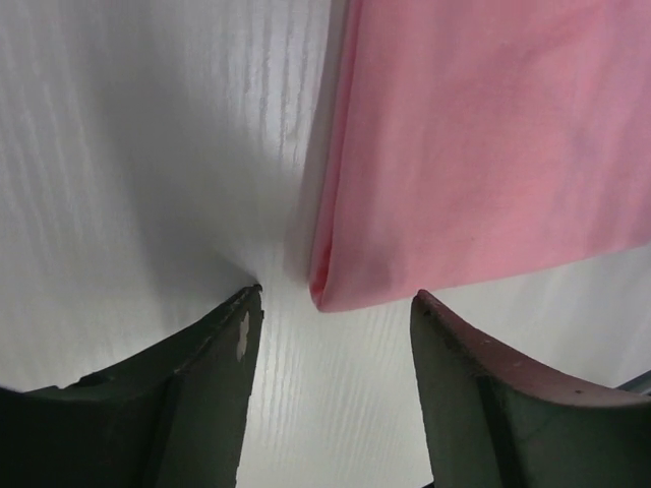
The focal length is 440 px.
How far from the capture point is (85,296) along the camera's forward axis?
0.404 ft

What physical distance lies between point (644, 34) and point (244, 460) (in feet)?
0.798

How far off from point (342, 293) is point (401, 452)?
5.86 inches

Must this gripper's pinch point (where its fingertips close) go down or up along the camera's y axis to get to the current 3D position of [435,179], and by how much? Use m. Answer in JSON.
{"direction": "up", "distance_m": 0.042}

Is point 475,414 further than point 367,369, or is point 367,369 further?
point 367,369

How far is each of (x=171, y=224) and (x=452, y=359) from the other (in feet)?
0.271

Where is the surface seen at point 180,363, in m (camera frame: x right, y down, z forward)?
(-0.028, 0.023, 0.085)

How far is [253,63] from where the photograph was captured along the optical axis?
0.113 m

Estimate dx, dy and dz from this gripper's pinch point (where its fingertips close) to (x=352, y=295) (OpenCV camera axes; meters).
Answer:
(0.008, 0.000, 0.016)

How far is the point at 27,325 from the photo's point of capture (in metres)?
0.120

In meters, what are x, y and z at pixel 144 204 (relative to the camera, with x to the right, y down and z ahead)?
(-0.048, -0.010, 0.118)

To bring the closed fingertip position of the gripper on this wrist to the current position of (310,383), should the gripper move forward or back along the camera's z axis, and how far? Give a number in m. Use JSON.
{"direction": "forward", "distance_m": 0.037}

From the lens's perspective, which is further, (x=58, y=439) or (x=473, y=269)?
(x=473, y=269)

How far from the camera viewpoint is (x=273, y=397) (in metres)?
0.179

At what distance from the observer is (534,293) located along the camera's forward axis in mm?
241

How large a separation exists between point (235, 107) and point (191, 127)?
1.3 centimetres

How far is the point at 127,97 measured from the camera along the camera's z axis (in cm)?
10.4

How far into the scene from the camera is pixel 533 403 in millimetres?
56

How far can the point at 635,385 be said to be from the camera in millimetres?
434

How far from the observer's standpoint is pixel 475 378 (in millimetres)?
78

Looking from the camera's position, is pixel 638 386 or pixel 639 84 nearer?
pixel 639 84

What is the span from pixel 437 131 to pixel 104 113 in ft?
0.328

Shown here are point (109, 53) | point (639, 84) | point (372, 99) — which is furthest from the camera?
point (639, 84)

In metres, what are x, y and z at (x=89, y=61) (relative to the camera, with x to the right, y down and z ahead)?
(-0.052, -0.040, 0.097)

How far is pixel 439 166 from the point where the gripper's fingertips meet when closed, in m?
0.060

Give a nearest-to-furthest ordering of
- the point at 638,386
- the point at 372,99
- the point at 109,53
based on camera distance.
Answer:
1. the point at 109,53
2. the point at 372,99
3. the point at 638,386

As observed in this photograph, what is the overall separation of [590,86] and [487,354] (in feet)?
0.449
